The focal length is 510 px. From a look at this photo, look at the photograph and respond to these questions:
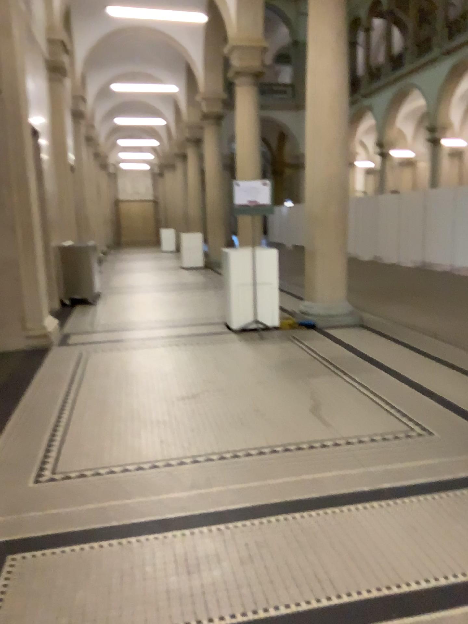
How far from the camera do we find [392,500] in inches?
98.8

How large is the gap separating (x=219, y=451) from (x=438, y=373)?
2.26 meters

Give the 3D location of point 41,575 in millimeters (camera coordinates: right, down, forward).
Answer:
(-777, 1064, 2055)

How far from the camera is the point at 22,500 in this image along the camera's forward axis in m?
2.62

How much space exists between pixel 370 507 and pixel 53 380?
306 cm

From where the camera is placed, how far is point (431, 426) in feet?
10.9

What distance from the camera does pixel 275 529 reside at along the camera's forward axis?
7.57 ft

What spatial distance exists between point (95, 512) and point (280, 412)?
5.09ft

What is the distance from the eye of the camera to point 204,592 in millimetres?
1938

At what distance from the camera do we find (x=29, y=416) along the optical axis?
12.2 ft

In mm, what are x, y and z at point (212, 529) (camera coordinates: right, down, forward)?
(-104, 994, 2326)

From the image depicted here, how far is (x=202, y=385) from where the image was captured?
4262mm

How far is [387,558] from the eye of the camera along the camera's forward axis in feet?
6.84

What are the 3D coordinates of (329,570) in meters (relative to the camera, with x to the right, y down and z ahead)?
(0.37, 1.03, 2.02)

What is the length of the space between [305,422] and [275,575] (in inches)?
59.9

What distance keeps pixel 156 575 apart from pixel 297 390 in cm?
224

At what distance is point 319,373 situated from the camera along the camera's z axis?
4.48 metres
